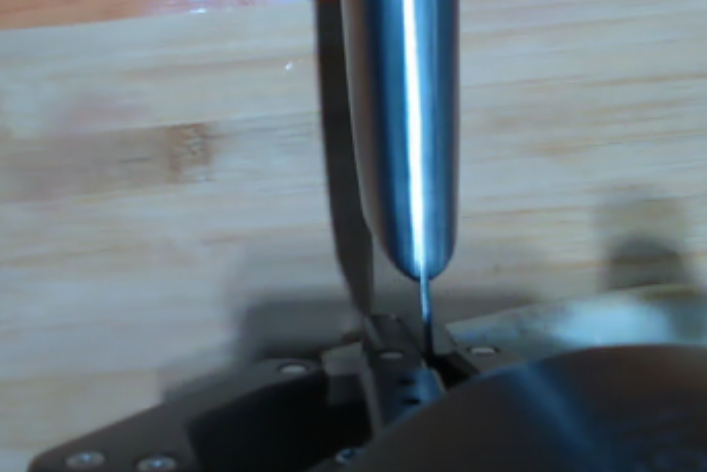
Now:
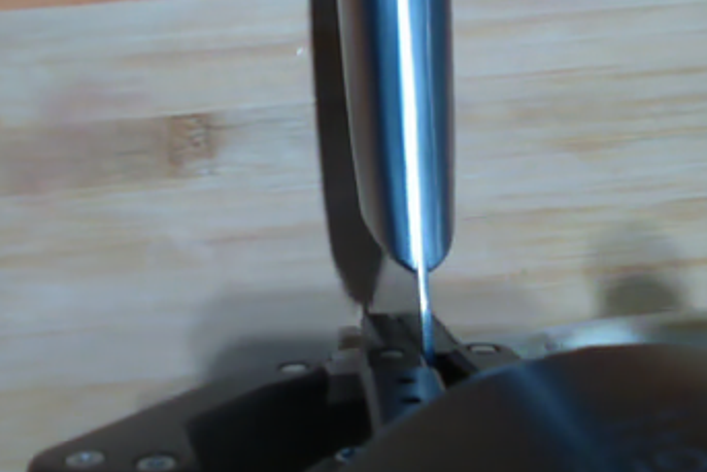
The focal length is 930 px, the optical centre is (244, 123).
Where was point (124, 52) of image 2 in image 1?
[126, 67]
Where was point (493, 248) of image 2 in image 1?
[469, 246]
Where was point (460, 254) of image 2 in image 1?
hidden
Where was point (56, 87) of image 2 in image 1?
[64, 100]
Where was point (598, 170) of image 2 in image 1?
[568, 173]
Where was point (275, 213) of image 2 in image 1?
[267, 215]
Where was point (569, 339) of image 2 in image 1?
[539, 330]
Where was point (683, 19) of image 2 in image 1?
[650, 30]
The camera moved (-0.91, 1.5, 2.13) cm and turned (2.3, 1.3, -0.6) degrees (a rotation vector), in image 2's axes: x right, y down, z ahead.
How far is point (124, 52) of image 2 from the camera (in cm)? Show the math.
Match in image 1: (126, 67)
Lens distortion: small
With the camera's turn undone = (126, 67) rotated by (-2.3, -1.3, 0.6) degrees = (105, 103)
Disparity in y = 103 − 52 = 51 px
Pixels from centre = 103 − 123 = -20 px
Depth = (focal length × move down − pixels from centre × move ahead) ÷ disparity = (930 × 1.5 − (-20) × 2.13) ÷ 51 = (1395 − (-42.6)) ÷ 51 = 1437.6 ÷ 51 = 28.2 cm
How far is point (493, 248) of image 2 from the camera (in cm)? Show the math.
Match in image 1: (469, 246)
Lens distortion: small
With the camera's turn undone = (469, 246) rotated by (-2.3, -1.3, 0.6) degrees = (447, 286)
Disparity in x = 447 − 493 = -46 px
Pixels from centre = 447 − 244 = 203 px
Depth = (focal length × move right − pixels from centre × move ahead) ÷ disparity = (930 × (-0.91) − 203 × 2.13) ÷ (-46) = (-846.3 − 432.39) ÷ (-46) = -1278.69 ÷ (-46) = 27.8 cm
